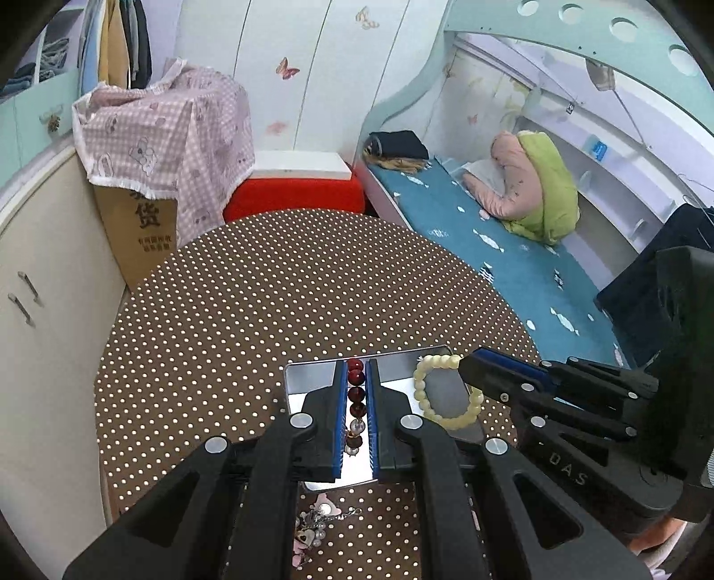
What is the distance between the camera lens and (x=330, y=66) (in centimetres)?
108.2

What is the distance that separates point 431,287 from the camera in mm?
392

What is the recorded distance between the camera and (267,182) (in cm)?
118.2

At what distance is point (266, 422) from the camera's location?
0.728 feet

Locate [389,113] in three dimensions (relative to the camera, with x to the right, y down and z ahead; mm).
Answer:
(183, -1103, 1366)

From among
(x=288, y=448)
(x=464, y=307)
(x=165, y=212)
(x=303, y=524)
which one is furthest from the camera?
(x=165, y=212)

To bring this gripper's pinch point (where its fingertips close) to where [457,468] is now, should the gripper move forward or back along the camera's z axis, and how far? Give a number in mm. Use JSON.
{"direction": "back", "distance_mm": 72}

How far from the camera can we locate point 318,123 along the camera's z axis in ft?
4.416

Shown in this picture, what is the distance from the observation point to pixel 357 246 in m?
0.414

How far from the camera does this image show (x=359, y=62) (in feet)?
3.587

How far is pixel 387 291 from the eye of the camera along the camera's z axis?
36.5 centimetres

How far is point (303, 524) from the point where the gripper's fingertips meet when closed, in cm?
15.8

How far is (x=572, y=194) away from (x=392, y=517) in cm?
169.6

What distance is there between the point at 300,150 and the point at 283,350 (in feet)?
4.991

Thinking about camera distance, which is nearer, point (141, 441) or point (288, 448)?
point (288, 448)

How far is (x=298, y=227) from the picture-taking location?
411 millimetres

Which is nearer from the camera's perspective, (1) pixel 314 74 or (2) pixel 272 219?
(2) pixel 272 219

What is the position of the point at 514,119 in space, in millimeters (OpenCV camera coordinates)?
(1177, -1361, 1511)

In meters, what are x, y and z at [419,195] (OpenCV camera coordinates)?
(0.299, -0.508, 1.263)

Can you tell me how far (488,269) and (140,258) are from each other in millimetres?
1403

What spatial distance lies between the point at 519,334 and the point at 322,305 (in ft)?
0.972

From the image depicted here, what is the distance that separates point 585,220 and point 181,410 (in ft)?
6.512

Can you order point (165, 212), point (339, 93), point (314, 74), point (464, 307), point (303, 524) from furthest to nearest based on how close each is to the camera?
1. point (339, 93)
2. point (314, 74)
3. point (165, 212)
4. point (464, 307)
5. point (303, 524)

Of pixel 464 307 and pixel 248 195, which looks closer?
pixel 464 307

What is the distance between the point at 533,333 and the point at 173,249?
1347 mm

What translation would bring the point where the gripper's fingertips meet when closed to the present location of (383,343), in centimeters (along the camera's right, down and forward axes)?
(2.9, 1.5, 17.9)

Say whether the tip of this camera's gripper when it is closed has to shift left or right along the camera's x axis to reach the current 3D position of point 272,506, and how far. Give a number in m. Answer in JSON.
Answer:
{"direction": "left", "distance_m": 0.019}
